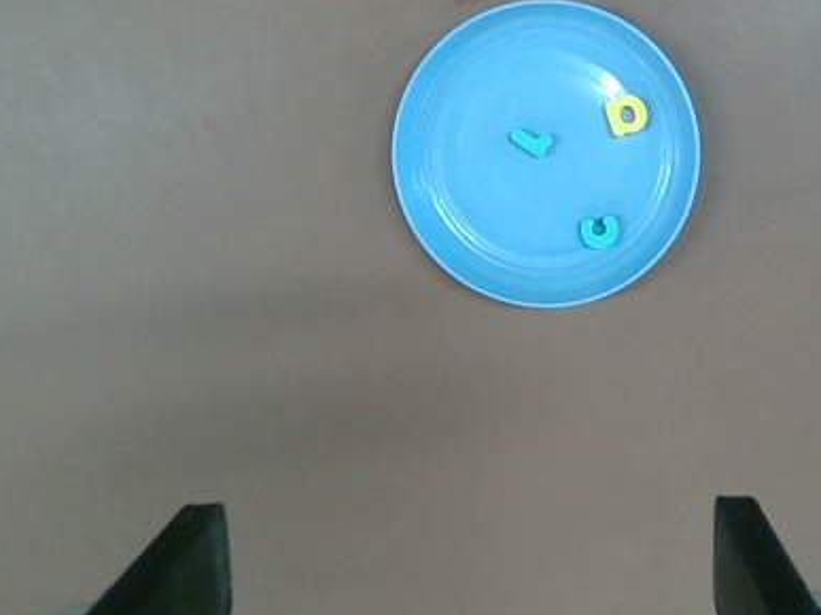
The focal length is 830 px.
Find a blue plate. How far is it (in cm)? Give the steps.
Position in the image: (480, 221)
Edge pixels: (391, 153), (701, 153)
Apparent size = 701 - 391 = 310 px
True size ~ 19.8 cm
Distance from the camera = focal length * true size / apparent size = 830 * 19.8 / 310 = 53.0 cm
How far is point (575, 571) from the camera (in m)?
0.583
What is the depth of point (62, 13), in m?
0.554
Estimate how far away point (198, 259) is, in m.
0.569
